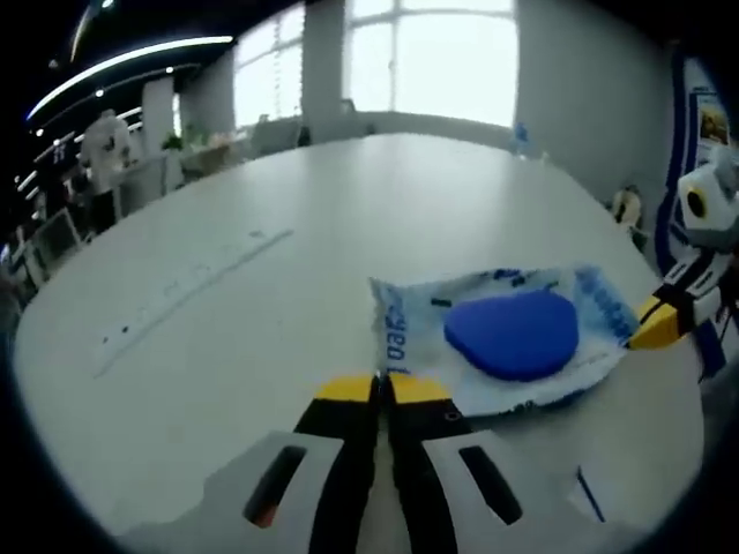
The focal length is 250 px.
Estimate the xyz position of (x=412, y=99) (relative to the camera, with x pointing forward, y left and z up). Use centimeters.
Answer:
(185.1, -30.9, 157.9)

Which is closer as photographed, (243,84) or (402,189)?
(402,189)

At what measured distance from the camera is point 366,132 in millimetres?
2238

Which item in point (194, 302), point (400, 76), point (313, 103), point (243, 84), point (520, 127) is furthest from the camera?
point (243, 84)

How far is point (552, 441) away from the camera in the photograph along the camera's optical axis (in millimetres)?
89

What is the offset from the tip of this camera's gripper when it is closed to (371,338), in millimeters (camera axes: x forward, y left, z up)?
(35, 3, 5)

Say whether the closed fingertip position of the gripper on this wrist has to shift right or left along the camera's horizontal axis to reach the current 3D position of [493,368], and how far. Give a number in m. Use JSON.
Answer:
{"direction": "right", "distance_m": 0.069}

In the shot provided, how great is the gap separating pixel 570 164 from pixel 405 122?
1.531 m

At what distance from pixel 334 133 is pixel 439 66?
1.349m

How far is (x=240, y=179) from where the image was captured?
529 mm

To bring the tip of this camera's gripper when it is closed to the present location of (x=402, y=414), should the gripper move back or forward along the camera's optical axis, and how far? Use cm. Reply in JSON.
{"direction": "back", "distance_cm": 5.2}

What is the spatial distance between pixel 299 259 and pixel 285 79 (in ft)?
11.180

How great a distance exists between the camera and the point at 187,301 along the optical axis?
0.576ft

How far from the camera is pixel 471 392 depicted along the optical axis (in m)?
0.118

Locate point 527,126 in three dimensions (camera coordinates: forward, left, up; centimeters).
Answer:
(144.8, -118.7, 115.9)

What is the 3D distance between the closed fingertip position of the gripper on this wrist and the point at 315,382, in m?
0.039

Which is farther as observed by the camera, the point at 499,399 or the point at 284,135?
the point at 284,135

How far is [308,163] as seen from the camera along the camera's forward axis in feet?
2.050

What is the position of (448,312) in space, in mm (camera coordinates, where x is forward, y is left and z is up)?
(170, -50, -30)

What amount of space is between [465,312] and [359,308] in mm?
78

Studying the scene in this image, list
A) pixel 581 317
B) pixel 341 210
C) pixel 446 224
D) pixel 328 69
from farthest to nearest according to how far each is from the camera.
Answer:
pixel 328 69 > pixel 341 210 > pixel 446 224 > pixel 581 317

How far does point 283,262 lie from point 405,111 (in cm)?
230.2

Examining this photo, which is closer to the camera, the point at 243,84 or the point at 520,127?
the point at 520,127

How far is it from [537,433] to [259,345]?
0.613 feet

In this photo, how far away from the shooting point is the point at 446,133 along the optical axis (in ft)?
6.153

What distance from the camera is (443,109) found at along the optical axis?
5.806 feet

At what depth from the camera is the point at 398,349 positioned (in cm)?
14.0
